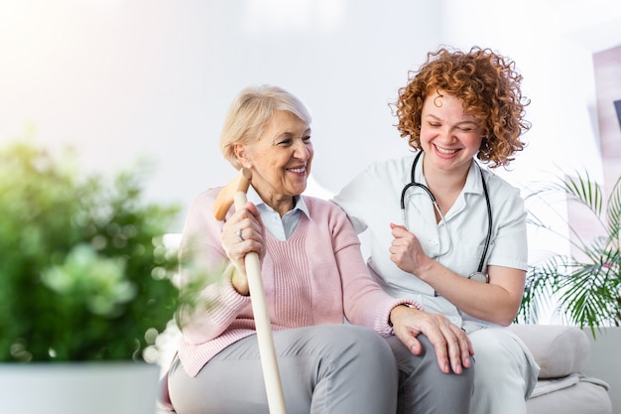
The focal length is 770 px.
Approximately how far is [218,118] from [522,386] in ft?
6.73

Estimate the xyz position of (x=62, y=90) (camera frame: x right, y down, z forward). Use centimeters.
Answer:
(-95, -44, 292)

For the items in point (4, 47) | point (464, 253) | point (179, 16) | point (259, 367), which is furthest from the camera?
point (179, 16)

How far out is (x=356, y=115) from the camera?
13.9ft

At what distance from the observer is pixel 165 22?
3287 millimetres

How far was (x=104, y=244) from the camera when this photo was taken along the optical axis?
0.58 metres

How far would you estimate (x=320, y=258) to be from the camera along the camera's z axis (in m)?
1.85

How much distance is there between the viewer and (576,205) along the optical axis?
4.50 metres

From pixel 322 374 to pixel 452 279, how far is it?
1.76 feet

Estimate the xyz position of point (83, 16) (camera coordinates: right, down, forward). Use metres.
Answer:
(-0.89, -0.74, 3.00)

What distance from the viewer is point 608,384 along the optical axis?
3113mm

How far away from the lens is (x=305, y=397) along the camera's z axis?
1.52m

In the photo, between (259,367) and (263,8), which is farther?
(263,8)

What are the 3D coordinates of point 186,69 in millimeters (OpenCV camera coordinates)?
(-537, -596, 3336)

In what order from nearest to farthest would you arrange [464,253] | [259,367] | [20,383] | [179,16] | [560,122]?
[20,383]
[259,367]
[464,253]
[179,16]
[560,122]

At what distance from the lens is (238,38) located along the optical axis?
3.59m

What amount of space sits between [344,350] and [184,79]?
212 cm

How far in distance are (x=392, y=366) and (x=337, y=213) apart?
1.93ft

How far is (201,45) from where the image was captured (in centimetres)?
342

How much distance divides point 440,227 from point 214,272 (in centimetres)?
146

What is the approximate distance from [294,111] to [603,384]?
5.85ft

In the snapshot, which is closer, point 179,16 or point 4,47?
point 4,47

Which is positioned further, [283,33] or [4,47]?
[283,33]
